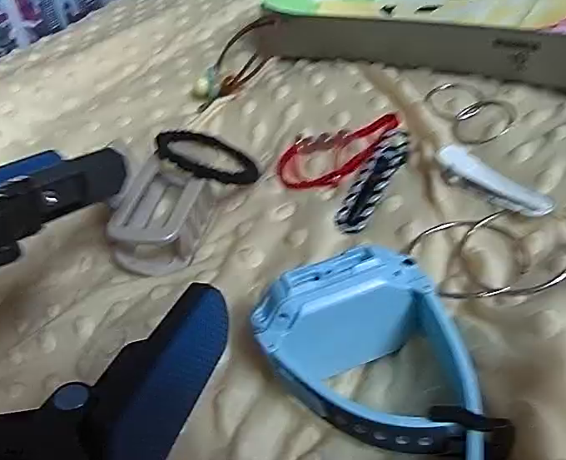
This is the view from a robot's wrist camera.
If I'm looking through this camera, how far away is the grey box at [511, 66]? 23.0 centimeters
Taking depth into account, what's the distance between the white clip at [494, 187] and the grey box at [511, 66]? 8.4 centimeters
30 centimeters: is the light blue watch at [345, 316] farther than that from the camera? Nope
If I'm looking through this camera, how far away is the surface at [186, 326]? 10.5 centimeters
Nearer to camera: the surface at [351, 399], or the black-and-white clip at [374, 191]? The surface at [351, 399]
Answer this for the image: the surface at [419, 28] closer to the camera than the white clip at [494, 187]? Nope
